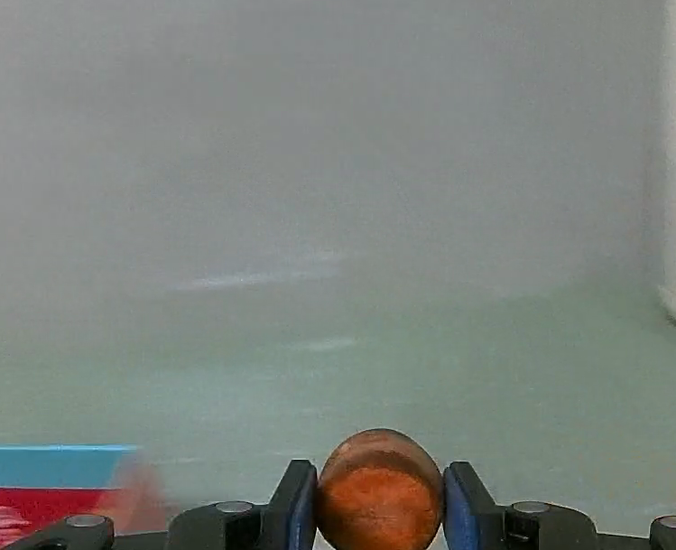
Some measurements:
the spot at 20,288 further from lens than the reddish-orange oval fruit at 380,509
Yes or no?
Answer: yes
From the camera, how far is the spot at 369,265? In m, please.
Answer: 0.479 m
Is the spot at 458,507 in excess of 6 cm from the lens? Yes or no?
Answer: yes
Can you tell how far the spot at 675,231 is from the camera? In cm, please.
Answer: 35.1 cm
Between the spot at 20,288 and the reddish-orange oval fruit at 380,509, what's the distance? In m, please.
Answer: 0.477 m
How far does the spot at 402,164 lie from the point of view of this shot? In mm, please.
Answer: 451 mm
